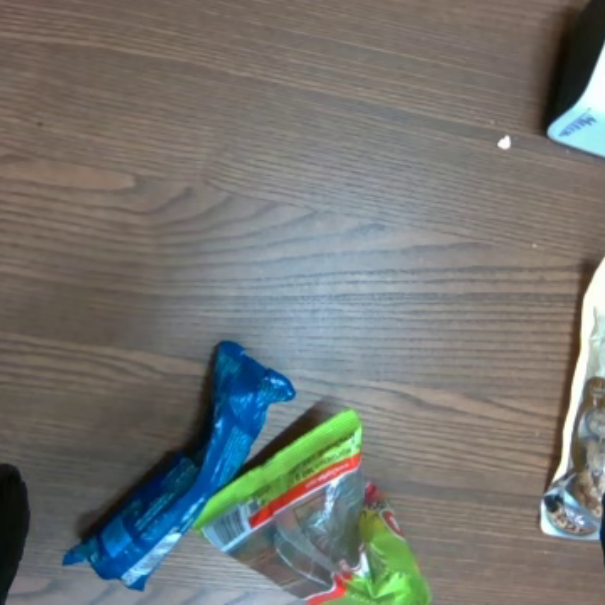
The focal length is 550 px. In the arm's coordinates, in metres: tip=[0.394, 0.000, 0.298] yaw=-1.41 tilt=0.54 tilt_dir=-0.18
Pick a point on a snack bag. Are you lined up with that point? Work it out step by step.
Snack bag: at (298, 520)
Going straight down, the gripper lands at: (226, 373)
Gap right in the image: about 0.045 m
Gap up in the image: about -0.090 m
Image right, in the arm's axes = (cos(yaw), sin(yaw)) = (cos(-1.41), sin(-1.41)) = (0.160, -0.987)
Image up, in the arm's axes = (-sin(yaw), cos(yaw)) = (0.987, 0.160)
Move = gap right * image right + gap up * image up = 0.045 * (0.160, -0.987) + (-0.090) * (0.987, 0.160) = (-0.082, -0.059) m
Target = tip + move = (0.394, 0.000) + (-0.082, -0.059) = (0.312, -0.059) m
Length of the move = sqrt((-0.082)^2 + (-0.059)^2) = 0.101 m
Lined up (within 0.02 m)? 0.101 >= 0.02, so no
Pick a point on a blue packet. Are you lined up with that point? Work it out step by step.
Blue packet: at (130, 543)
Going straight down, the gripper lands at: (226, 373)
Gap right in the image: about -0.060 m
Gap up in the image: about -0.106 m
Image right, in the arm's axes = (cos(yaw), sin(yaw)) = (cos(-1.41), sin(-1.41)) = (0.160, -0.987)
Image up, in the arm's axes = (-sin(yaw), cos(yaw)) = (0.987, 0.160)
Move = gap right * image right + gap up * image up = -0.060 * (0.160, -0.987) + (-0.106) * (0.987, 0.160) = (-0.114, 0.042) m
Target = tip + move = (0.394, 0.000) + (-0.114, 0.042) = (0.280, 0.042) m
Length of the move = sqrt((-0.114)^2 + 0.042^2) = 0.121 m
Lined up (within 0.02 m)? 0.121 >= 0.02, so no
